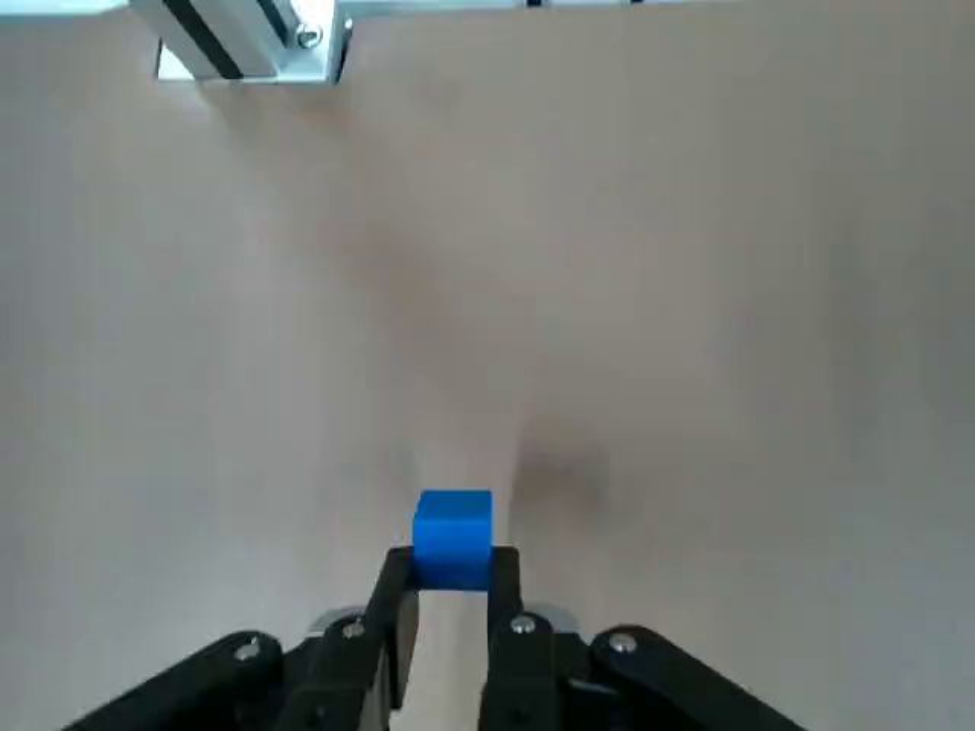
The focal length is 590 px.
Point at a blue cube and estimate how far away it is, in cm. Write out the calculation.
Pixel: (451, 533)
Edges: (452, 491), (452, 590)
Span in pixels = 590 − 491 = 99 px
Physical span ≈ 2.6 cm
Distance = focal length × physical span / span in pixels = 590 × 2.6 / 99 = 15.5 cm
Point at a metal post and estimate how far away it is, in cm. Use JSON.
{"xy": [242, 37], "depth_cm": 22.9}
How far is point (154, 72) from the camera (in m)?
0.26
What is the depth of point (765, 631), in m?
0.19
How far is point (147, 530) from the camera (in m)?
0.21
